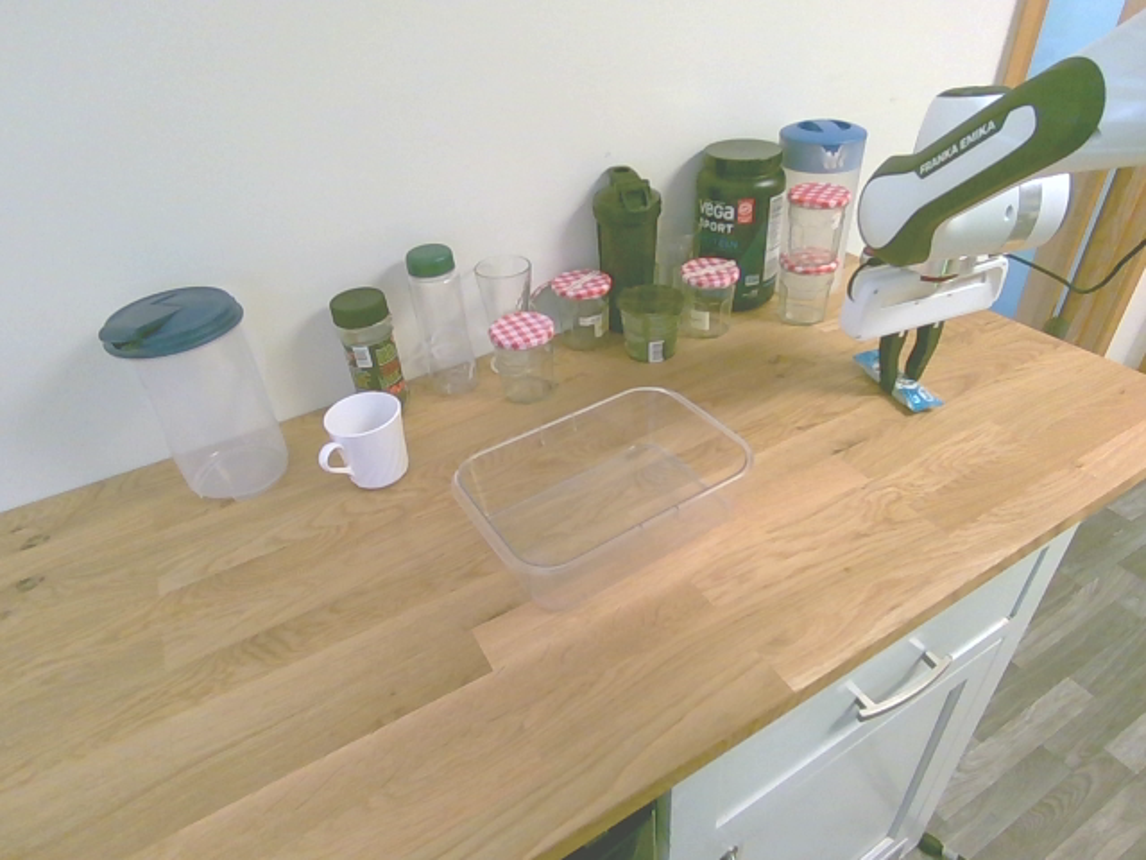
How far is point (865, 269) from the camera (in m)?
0.752
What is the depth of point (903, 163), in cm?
60.1
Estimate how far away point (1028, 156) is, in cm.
48.0
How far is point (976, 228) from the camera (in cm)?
60.8
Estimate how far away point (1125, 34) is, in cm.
43.1
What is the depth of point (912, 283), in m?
0.766
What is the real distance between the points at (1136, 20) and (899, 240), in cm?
21.2
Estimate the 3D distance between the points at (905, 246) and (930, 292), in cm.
20.2
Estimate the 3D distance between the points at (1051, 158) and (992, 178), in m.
0.042
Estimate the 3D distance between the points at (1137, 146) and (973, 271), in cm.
33.7
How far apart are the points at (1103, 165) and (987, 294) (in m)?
0.362
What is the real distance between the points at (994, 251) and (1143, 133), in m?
0.207
